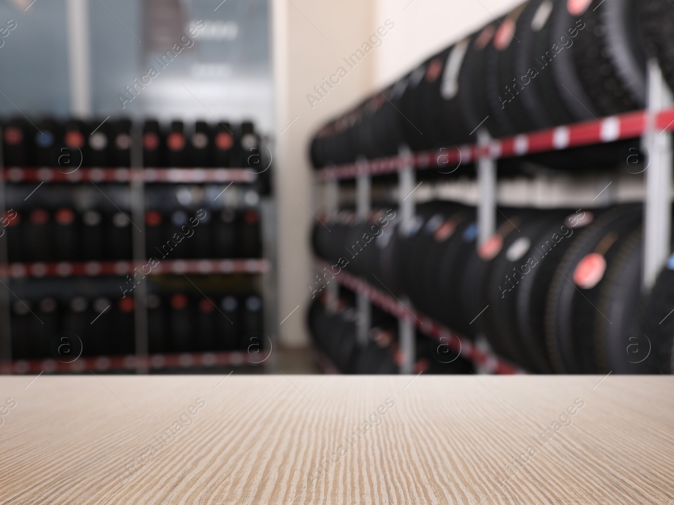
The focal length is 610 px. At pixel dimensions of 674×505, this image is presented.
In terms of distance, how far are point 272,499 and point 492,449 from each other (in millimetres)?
185

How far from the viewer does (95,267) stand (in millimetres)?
4990

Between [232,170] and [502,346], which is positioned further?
[232,170]

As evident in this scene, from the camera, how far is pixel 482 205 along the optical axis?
2192 mm

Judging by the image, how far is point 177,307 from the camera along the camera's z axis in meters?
5.09

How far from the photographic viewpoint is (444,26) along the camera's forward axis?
13.5ft

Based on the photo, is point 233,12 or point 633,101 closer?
point 633,101

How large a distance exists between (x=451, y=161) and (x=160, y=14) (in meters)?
4.94

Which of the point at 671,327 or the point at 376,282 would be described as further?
the point at 376,282

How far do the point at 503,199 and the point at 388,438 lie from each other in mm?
3307

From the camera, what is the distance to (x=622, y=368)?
125cm

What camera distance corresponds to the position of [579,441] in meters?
0.49

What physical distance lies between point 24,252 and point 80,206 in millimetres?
1070

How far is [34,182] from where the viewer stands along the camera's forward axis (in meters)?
5.24

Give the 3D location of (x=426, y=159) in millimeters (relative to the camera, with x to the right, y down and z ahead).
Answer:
(396, -413, 2711)

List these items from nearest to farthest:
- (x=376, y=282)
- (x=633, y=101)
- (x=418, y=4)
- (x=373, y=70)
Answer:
(x=633, y=101) → (x=376, y=282) → (x=418, y=4) → (x=373, y=70)

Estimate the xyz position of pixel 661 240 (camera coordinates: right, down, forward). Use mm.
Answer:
(681, -25, 1266)

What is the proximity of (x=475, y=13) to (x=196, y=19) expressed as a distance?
3.73 metres

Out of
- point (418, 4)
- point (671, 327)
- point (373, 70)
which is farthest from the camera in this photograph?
point (373, 70)

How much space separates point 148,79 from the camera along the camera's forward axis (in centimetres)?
633

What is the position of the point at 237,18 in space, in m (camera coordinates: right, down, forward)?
(-1.03, -2.43, 6.35)

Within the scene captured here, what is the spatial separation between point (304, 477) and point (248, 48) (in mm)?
6450

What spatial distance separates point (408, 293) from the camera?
9.01 ft
